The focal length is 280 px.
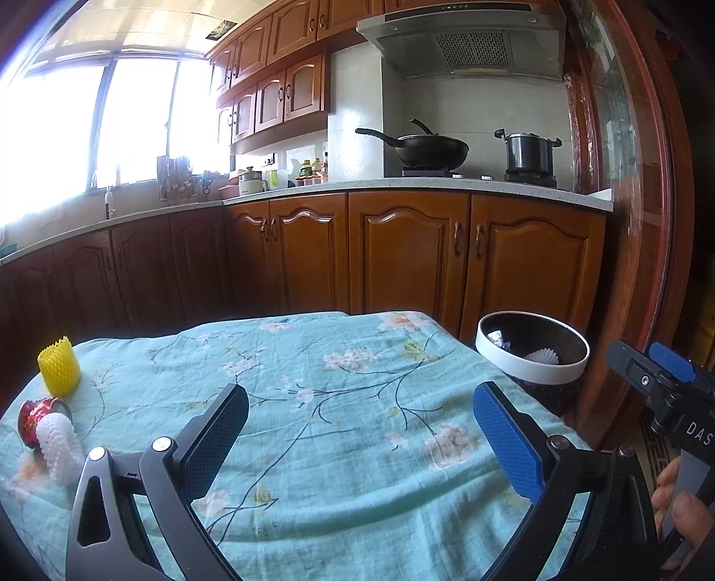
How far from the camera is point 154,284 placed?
1.156m

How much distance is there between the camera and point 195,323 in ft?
4.537

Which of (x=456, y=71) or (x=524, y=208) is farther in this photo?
(x=456, y=71)

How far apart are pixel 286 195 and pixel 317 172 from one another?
53.5 cm

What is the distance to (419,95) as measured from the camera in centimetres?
117.0

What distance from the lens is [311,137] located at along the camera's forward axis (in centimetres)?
163.2

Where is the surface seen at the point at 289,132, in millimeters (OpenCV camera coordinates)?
(-455, -1043, 1555)

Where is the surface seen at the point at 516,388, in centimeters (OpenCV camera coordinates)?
(17.7, 10.6, 27.1)

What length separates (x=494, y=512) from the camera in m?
0.136

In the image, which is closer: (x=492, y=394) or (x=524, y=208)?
(x=492, y=394)

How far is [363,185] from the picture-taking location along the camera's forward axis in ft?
3.025

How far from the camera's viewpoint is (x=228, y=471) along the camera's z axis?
0.586 ft

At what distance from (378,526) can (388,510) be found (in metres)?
0.016

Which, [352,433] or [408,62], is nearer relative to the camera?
[352,433]

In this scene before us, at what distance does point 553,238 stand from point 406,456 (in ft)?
2.426

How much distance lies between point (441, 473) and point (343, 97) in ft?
4.919

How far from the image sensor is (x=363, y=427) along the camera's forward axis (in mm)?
238

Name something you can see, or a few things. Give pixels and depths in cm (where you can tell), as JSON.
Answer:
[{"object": "white foam net", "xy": [58, 440]}, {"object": "cloth-covered counter", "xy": [340, 385], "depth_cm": 30.5}]
